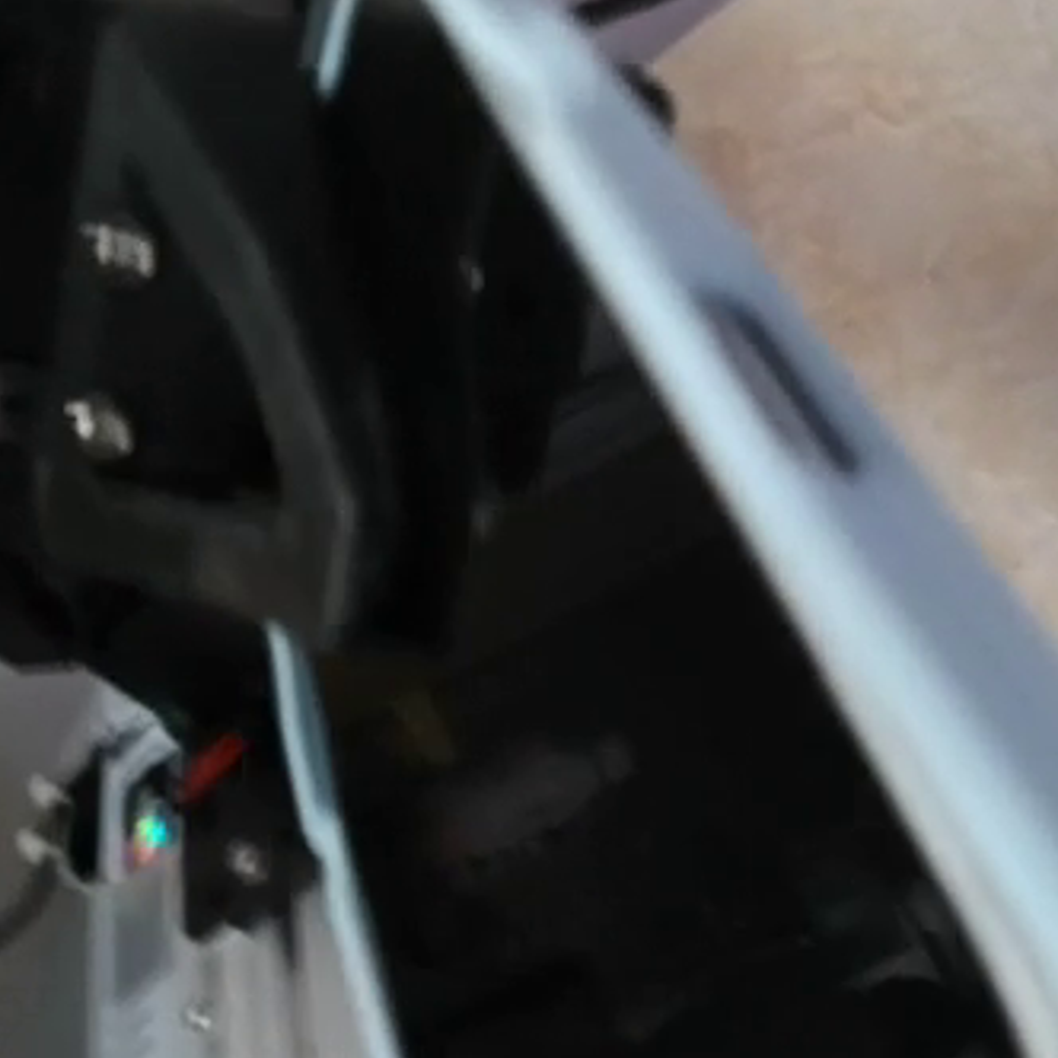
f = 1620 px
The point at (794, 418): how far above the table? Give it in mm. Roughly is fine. Its height is 227 millimetres.
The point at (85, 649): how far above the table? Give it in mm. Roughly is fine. It's 75 millimetres up.
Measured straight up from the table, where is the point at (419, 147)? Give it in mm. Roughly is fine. It's 215 millimetres up.
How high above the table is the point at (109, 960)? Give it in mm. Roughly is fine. It's 0 millimetres up.
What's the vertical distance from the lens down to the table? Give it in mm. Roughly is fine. The camera is at 278 millimetres.
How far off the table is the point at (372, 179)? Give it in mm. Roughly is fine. It's 216 millimetres up.
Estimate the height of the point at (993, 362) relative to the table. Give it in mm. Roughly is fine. Its height is 0 millimetres.
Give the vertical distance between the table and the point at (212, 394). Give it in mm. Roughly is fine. It's 206 millimetres up.
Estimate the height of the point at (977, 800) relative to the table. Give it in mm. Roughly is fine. It's 227 millimetres up.
